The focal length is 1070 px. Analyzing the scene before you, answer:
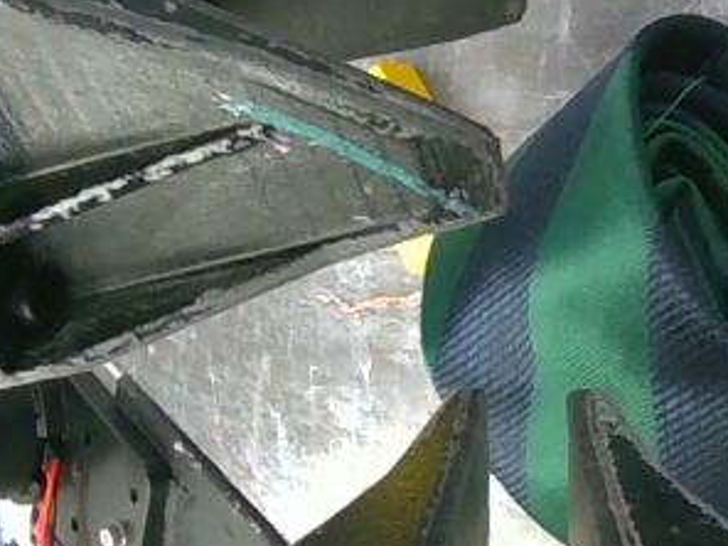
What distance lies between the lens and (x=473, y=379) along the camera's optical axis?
17.1 cm

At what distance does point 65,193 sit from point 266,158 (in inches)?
1.08

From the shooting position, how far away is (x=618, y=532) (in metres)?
0.090

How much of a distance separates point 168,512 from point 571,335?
276mm

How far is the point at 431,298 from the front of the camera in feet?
0.602

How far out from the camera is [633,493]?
99 millimetres

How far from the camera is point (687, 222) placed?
0.502 ft

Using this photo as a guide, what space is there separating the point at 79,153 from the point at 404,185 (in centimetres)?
4.4

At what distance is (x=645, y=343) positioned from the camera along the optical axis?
0.146m

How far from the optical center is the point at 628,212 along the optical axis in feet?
0.486

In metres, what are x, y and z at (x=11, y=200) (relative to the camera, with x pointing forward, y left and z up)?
(0.155, 0.047, 0.010)

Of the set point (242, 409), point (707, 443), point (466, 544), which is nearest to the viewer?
point (466, 544)

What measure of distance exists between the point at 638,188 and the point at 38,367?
0.090 m

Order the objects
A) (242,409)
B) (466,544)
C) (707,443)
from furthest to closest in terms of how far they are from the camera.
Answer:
(242,409) → (707,443) → (466,544)

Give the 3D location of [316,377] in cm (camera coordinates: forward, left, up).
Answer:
(32.4, 1.3, -3.1)

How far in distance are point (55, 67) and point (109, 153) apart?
0.014 m

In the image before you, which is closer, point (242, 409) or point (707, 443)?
point (707, 443)

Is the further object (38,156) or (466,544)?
(38,156)

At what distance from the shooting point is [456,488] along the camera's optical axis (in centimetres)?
10.5

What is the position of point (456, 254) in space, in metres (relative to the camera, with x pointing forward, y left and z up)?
(0.180, -0.016, 0.003)

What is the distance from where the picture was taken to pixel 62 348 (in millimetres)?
164

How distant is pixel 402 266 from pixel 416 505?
0.193 m
